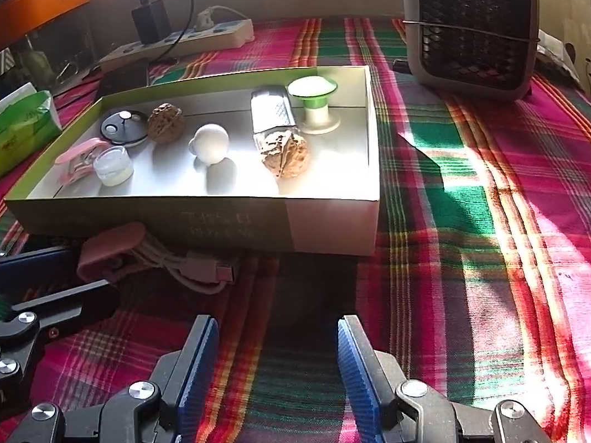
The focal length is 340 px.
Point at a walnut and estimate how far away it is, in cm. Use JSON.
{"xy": [283, 151], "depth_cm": 16.7}
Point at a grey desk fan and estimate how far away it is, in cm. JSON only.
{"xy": [471, 4], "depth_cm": 16.8}
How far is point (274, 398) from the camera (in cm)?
10.9
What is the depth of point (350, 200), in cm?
11.9
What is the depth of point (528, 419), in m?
0.06
